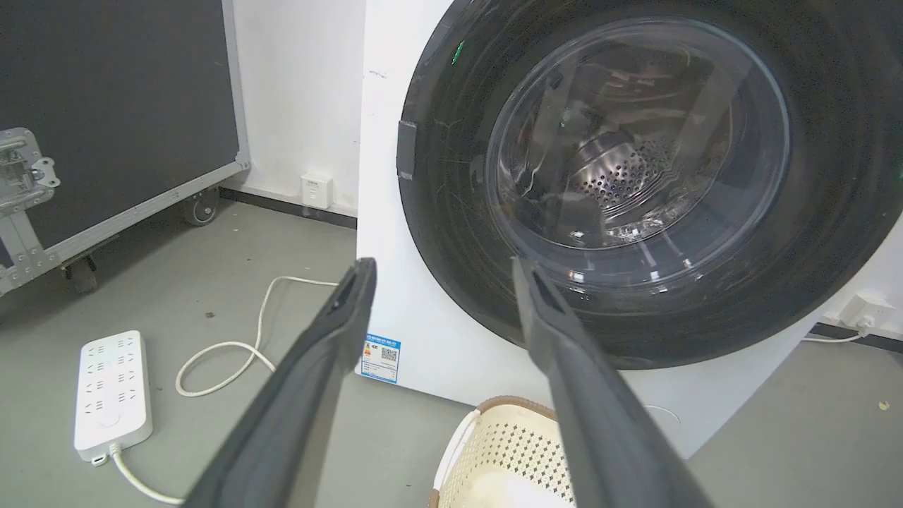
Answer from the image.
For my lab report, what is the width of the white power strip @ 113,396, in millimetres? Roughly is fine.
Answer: ~112 mm
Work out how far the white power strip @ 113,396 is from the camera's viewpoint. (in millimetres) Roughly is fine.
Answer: ~536 mm
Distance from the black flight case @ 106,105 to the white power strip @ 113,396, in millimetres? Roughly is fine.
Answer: ~548 mm
